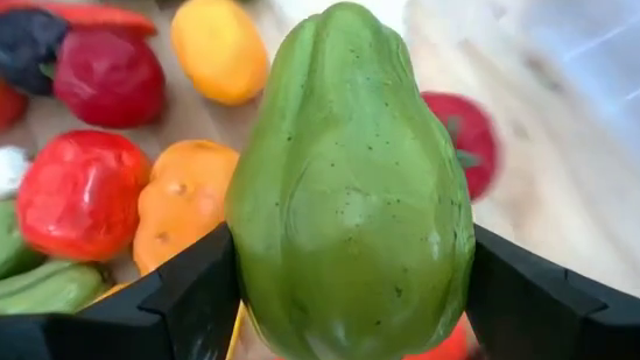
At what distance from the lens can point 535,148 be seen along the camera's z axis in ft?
0.79

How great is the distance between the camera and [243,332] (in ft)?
0.77

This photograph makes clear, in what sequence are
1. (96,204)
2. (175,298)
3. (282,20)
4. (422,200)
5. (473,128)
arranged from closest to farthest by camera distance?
(175,298) < (422,200) < (473,128) < (96,204) < (282,20)

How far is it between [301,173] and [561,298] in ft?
0.18

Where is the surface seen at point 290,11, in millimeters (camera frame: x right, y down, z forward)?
(-23, -130, 288)

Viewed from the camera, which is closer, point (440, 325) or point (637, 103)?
point (440, 325)

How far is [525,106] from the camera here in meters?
0.25

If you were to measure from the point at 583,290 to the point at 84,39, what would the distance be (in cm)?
27.4

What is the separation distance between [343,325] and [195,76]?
0.20 meters

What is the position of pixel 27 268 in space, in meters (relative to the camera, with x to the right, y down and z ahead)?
(-0.189, 0.057, 0.238)

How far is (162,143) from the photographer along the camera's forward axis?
0.901ft

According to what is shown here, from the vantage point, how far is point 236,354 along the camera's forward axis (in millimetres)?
232

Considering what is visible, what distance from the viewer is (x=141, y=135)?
0.911 ft

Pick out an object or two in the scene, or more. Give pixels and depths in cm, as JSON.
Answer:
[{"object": "green pear-shaped veg", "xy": [350, 184], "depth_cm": 8.6}]

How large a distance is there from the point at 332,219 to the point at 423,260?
22 millimetres

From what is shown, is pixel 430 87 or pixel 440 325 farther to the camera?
pixel 430 87

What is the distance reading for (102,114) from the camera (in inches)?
9.34

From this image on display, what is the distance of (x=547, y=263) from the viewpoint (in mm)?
79
